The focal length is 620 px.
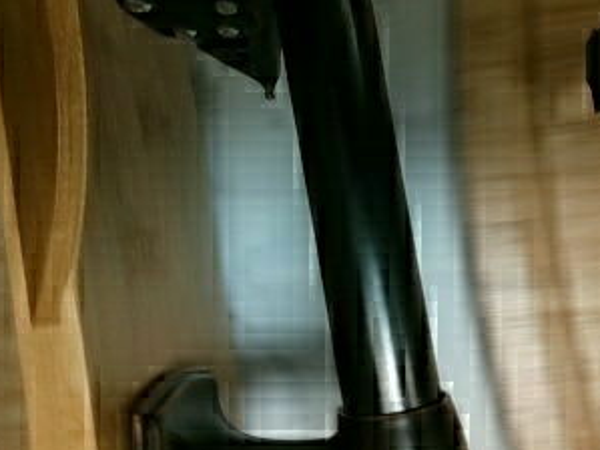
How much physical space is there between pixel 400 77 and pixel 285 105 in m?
0.042

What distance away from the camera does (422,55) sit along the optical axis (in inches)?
8.59

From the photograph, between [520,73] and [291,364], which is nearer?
[520,73]

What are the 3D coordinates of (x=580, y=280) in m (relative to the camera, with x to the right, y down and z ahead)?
(0.089, 0.017, 0.196)

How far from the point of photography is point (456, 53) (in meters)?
0.210

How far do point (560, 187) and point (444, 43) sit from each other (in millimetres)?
64

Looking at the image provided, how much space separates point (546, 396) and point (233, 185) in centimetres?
12.7

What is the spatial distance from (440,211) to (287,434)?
0.315 feet

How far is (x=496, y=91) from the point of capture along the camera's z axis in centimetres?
20.1

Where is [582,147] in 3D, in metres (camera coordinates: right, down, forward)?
(0.091, -0.025, 0.197)

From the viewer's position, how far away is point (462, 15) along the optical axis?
205 mm

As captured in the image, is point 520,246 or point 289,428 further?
point 289,428

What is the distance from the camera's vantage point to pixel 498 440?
209 mm

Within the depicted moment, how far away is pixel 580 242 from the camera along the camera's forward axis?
196mm

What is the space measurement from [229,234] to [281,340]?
1.69 inches

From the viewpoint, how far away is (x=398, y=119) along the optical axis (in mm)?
219

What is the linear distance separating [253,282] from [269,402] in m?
0.043

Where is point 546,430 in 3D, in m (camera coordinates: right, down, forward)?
(0.078, 0.065, 0.196)

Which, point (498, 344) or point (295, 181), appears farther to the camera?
point (295, 181)

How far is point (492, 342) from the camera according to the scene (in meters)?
0.200

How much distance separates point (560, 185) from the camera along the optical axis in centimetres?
19.8
